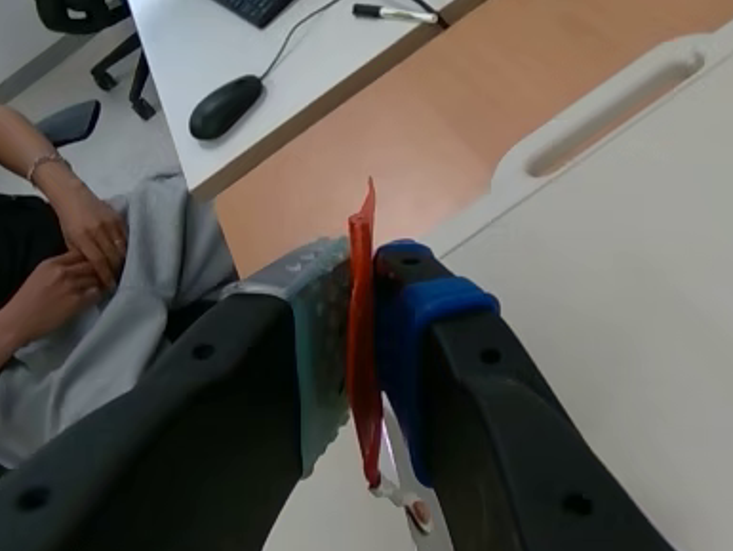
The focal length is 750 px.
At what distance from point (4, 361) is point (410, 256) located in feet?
3.410

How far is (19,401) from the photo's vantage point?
3.406ft

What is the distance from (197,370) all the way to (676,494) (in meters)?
0.218

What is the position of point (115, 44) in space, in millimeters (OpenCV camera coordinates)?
(-1008, -931, 3072)

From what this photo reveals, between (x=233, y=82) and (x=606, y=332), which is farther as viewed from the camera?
(x=233, y=82)

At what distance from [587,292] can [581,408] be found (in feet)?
0.171

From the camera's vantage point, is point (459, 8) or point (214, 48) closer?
point (459, 8)

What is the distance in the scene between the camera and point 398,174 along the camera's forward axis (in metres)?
0.741

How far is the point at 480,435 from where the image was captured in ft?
0.259

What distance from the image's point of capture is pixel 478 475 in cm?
8.0

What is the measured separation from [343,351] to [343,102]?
77.9 centimetres

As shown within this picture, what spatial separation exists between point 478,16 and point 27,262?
754 millimetres

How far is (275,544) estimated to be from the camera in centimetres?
32.0

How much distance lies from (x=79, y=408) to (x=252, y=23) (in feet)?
1.845

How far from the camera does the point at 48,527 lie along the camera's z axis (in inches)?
2.54

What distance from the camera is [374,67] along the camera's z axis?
0.857 m

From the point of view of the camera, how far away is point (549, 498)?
0.067 meters

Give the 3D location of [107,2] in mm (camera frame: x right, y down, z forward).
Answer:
(-802, -849, 2366)

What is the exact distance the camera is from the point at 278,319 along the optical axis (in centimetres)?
10.0

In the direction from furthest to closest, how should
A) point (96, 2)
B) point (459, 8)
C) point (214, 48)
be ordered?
point (96, 2) → point (214, 48) → point (459, 8)

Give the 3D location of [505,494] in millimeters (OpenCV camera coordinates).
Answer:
(13, 20, 68)

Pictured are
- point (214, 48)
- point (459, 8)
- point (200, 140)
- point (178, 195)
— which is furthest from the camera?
point (178, 195)

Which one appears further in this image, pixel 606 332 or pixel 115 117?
pixel 115 117
